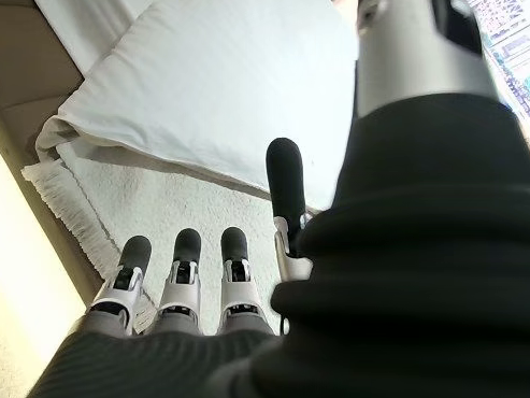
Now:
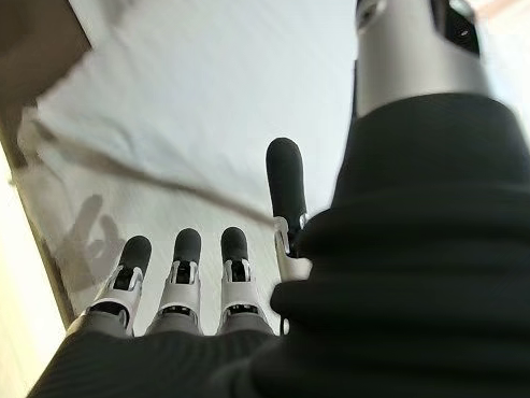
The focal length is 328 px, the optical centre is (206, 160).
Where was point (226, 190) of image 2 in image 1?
[216, 169]
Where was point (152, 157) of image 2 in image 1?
[161, 148]
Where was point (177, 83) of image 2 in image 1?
[176, 93]
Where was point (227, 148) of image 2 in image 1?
[215, 139]
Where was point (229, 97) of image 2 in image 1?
[213, 103]
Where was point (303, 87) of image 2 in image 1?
[260, 95]
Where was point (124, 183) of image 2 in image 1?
[139, 169]
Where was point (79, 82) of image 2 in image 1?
[96, 92]
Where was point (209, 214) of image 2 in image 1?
[204, 187]
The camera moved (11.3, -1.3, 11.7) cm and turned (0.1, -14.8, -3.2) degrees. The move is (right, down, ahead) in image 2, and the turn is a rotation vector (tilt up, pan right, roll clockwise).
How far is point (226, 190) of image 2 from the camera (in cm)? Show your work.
Match in image 1: (216, 169)
Lens distortion: small
Without the rotation = (216, 169) rotated by (-0.1, 14.8, 3.2) degrees = (303, 173)
Shift in x = 303 − 226 = 77 px
Pixels from centre = 303 − 206 = 97 px
Depth = (focal length × move right − pixels from centre × move ahead) ÷ shift = (328 × 11.3 − 97 × 11.7) ÷ 77 = (3706.4 − 1134.9) ÷ 77 = 2571.5 ÷ 77 = 33.4 cm
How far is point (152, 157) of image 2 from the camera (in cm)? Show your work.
Match in image 1: (161, 148)
Lens distortion: small
Without the rotation = (161, 148) rotated by (-0.1, 14.8, 3.2) degrees = (247, 148)
Shift in x = 247 − 152 = 95 px
Pixels from centre = 247 − 206 = 41 px
Depth = (focal length × move right − pixels from centre × move ahead) ÷ shift = (328 × 11.3 − 41 × 11.7) ÷ 95 = (3706.4 − 479.7) ÷ 95 = 3226.7 ÷ 95 = 34.0 cm
